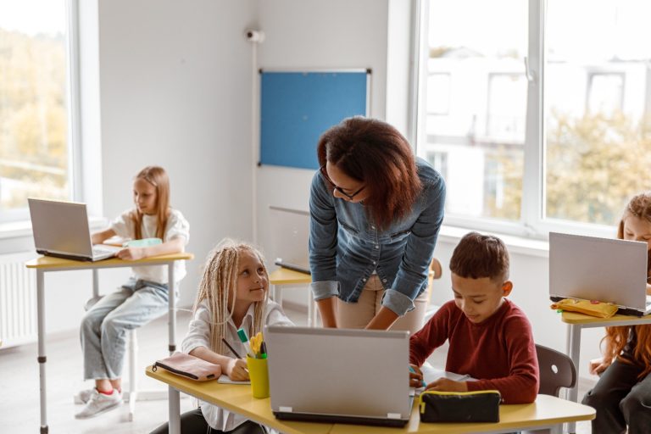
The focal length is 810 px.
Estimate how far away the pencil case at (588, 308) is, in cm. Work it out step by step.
Edges: (552, 303), (616, 312)
Actual size ≈ 21.1 cm
Apparent size = √((616 - 552)² + (312 - 303)²) = 65 px
Distance from the camera = focal length · actual size / apparent size = 810 · 21.1 / 65 = 262.9 cm
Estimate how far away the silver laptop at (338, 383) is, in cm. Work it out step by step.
Edges: (268, 372), (408, 379)
Actual size ≈ 29.9 cm
Apparent size = √((408 - 268)² + (379 - 372)²) = 140 px
Distance from the camera = focal length · actual size / apparent size = 810 · 29.9 / 140 = 173.0 cm
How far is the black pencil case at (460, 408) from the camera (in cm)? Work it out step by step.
Edges: (418, 406), (500, 406)
Actual size ≈ 18.0 cm
Apparent size = 500 - 418 = 82 px
Distance from the camera = focal length · actual size / apparent size = 810 · 18.0 / 82 = 177.8 cm
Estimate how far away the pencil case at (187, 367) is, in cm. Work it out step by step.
Edges: (159, 360), (221, 375)
Actual size ≈ 16.4 cm
Apparent size = √((221 - 159)² + (375 - 360)²) = 64 px
Distance from the camera = focal length · actual size / apparent size = 810 · 16.4 / 64 = 207.6 cm
